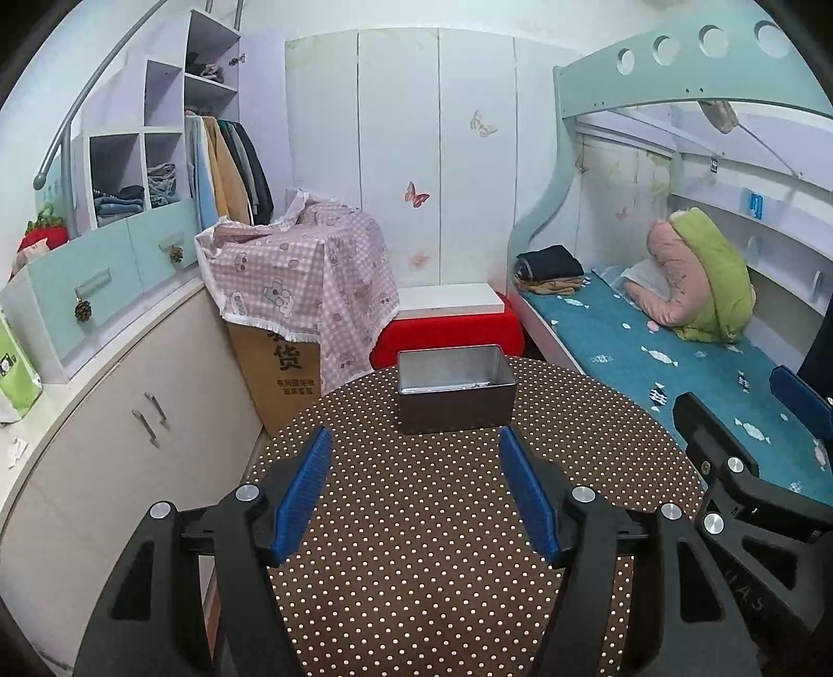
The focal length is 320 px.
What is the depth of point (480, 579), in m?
0.24
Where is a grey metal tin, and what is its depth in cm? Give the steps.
Position in the image: (456, 391)
Edge pixels: (396, 393), (516, 384)
Span in pixels = √((516 − 396)² + (393 − 384)²) = 120 px
Actual span ≈ 14.4 cm
Distance from the camera = focal length × actual span ÷ span in pixels = 320 × 14.4 ÷ 120 = 38.4 cm
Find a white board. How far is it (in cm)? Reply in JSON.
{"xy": [450, 299], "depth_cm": 158.8}
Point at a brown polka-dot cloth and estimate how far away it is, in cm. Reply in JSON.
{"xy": [427, 500], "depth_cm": 31.8}
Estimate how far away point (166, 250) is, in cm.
77.7
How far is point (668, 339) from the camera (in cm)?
110.1
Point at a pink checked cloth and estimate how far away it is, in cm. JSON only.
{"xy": [297, 292], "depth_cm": 92.5}
